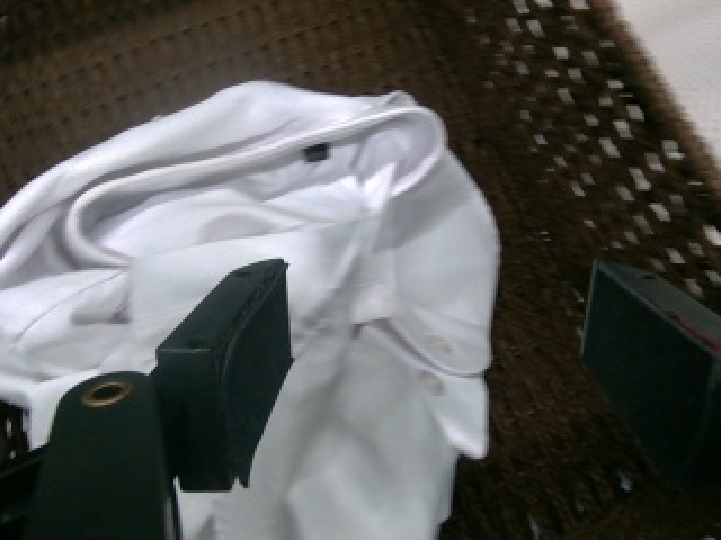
lens-to-point at (494, 394) distance:
9 inches
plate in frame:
no
estimated depth of the white shirt at (253, 226):
9 inches
d(the point at (422, 196), the point at (715, 410)):
7 inches
